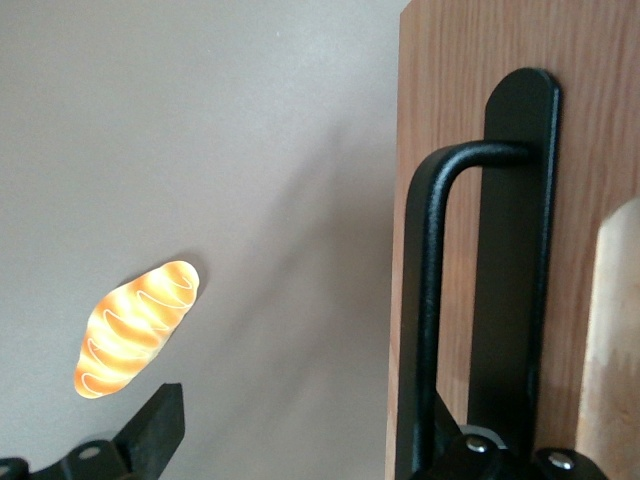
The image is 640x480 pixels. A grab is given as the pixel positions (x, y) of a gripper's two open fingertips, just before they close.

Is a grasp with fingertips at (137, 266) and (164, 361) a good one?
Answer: Yes

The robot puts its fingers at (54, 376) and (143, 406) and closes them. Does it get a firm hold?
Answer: No

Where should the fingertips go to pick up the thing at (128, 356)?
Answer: [[89, 295], [179, 344]]

